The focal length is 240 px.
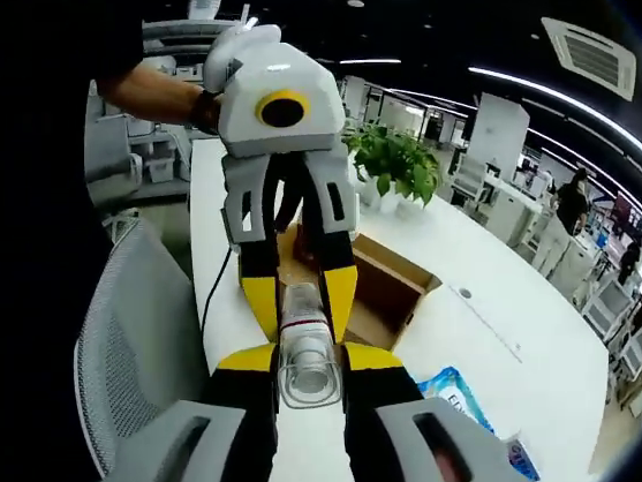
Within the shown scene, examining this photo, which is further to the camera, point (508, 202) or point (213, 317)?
point (508, 202)

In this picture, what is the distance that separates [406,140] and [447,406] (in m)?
0.775

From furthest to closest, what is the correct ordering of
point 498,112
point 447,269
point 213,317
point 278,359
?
point 498,112 → point 447,269 → point 213,317 → point 278,359

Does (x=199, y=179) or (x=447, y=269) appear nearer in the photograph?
(x=447, y=269)

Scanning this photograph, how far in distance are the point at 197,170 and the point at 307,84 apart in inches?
40.13

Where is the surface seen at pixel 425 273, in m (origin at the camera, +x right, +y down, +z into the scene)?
(0.239, 0.075, 0.515)

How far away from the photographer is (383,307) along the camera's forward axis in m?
0.442

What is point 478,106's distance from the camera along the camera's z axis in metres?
3.976

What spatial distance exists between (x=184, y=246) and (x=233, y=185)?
1.843 meters

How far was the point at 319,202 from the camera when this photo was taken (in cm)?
15.0

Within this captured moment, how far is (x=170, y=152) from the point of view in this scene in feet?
7.084

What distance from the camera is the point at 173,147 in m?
2.172

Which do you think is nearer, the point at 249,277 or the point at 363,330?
the point at 249,277

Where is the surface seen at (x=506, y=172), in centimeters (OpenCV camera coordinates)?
(389.2, -140.9, 383.5)

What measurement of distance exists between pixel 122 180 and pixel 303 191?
79.20 inches

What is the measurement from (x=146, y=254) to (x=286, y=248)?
0.950 ft

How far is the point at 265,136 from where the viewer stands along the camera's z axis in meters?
0.128

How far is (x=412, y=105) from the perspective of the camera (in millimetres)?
5181

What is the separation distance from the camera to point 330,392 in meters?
0.087

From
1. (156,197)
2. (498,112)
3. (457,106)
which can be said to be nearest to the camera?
(156,197)

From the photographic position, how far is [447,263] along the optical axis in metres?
0.651

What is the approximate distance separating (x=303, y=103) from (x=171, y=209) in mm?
2504

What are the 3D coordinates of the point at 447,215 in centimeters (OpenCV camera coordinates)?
(57.7, -11.6, 99.5)
